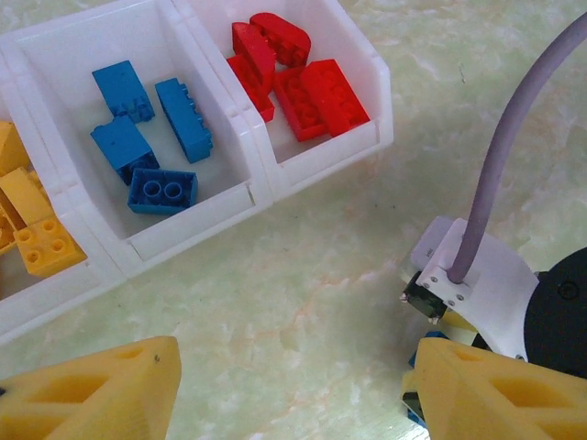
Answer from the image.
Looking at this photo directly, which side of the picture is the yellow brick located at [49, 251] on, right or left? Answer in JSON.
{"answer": "left"}
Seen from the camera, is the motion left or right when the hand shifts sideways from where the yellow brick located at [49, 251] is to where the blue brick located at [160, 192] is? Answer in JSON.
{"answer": "right"}
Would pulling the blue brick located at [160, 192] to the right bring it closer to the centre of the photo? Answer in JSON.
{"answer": "yes"}
